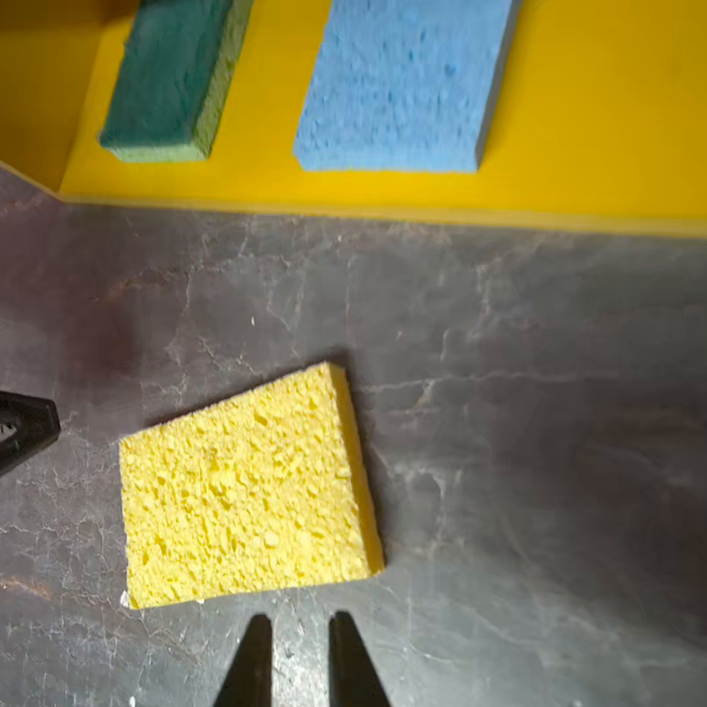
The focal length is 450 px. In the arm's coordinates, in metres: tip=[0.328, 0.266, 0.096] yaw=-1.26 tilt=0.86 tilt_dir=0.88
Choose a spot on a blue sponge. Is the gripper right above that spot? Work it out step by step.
Blue sponge: pixel (408, 70)
Going straight down, the gripper lands at: (407, 577)
Offset right in the picture: about 0.021 m
Offset up in the picture: about 0.171 m
Picture right, in the arm's axes = (cos(yaw), sin(yaw)) = (cos(-1.26), sin(-1.26)) = (0.306, -0.952)
Picture up, in the arm's axes = (-sin(yaw), cos(yaw)) = (0.952, 0.306)
Move = offset right * picture right + offset up * picture up = 0.021 * (0.306, -0.952) + 0.171 * (0.952, 0.306) = (0.169, 0.032) m
Goal = tip + move = (0.328, 0.266) + (0.169, 0.032) = (0.497, 0.298) m
Distance to move = sqrt(0.169^2 + 0.032^2) = 0.172 m
Lined up (within 0.02 m)? 0.172 >= 0.02, so no
